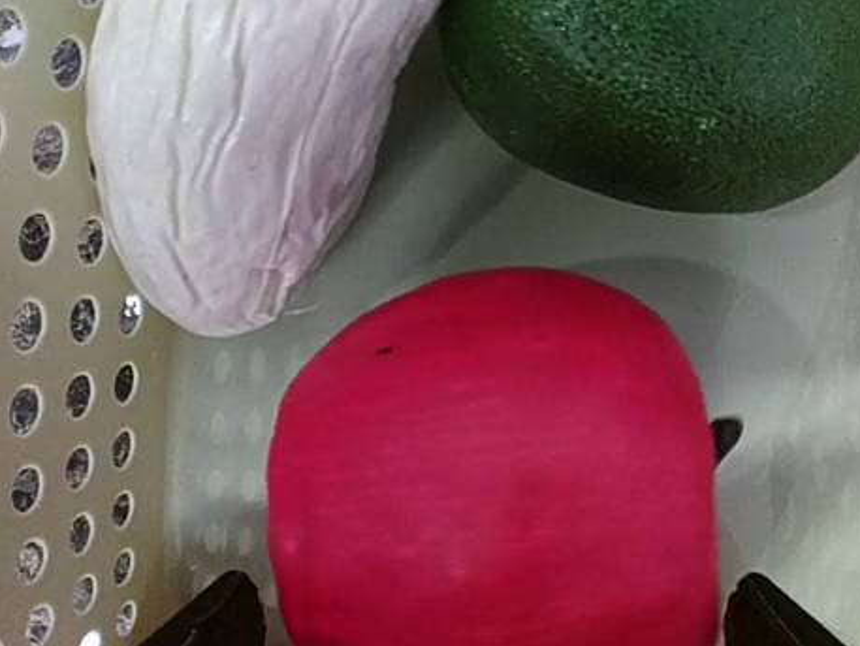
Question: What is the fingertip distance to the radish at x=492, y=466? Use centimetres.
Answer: 4

